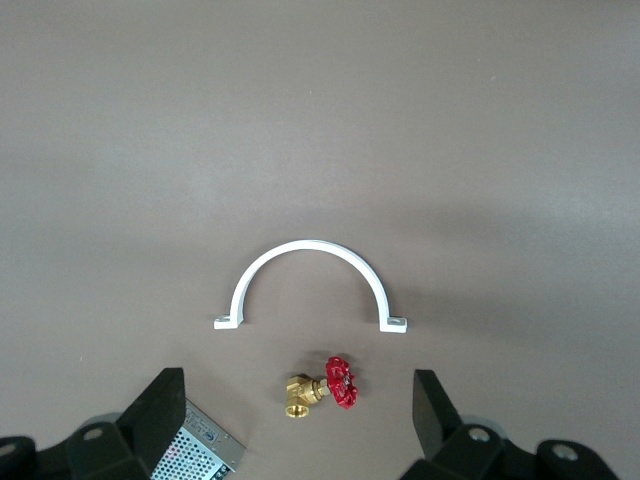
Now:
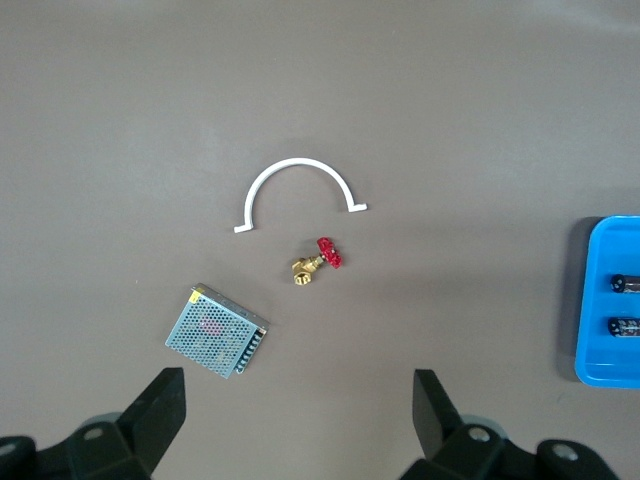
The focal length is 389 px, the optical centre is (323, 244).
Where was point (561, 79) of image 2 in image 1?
out of view
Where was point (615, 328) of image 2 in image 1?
out of view
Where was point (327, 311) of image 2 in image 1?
[325, 450]
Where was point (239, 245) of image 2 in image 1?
[221, 338]
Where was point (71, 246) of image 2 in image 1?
[6, 297]
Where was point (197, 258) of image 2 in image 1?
[163, 345]
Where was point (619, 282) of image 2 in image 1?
out of view
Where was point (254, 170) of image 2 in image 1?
[256, 243]
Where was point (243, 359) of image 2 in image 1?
out of view
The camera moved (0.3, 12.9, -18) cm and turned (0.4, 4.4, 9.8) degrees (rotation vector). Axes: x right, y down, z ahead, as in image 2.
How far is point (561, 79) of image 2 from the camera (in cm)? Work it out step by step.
Match in image 1: out of view, so can't triangulate
Depth ≈ 56.5 cm
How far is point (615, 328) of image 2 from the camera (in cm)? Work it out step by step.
Match in image 1: out of view, so can't triangulate
Depth ≈ 58.7 cm
